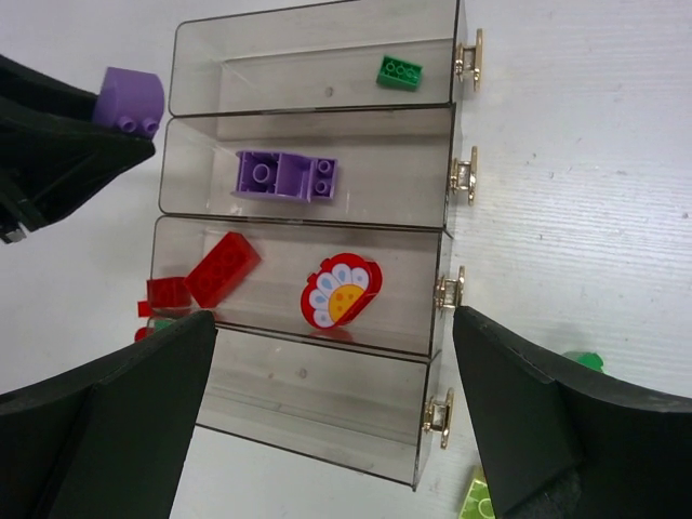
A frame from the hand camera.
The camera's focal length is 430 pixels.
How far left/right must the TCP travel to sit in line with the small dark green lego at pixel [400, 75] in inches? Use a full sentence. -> With respect to the gripper tips, the lateral displacement of the small dark green lego at pixel [400, 75] is 1.9 inches to the right.
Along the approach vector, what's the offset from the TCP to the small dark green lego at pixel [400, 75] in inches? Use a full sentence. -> Depth-wise, along the approach, the small dark green lego at pixel [400, 75] lies in front of the fingers by 9.6 inches.
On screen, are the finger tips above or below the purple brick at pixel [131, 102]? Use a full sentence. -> The finger tips appear below the purple brick at pixel [131, 102] in the shot.
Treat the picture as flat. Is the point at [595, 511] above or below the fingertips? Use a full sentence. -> In the picture, the point at [595, 511] is below the fingertips.
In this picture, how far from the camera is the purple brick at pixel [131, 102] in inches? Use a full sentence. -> The camera's distance to the purple brick at pixel [131, 102] comes out to 9.5 inches.
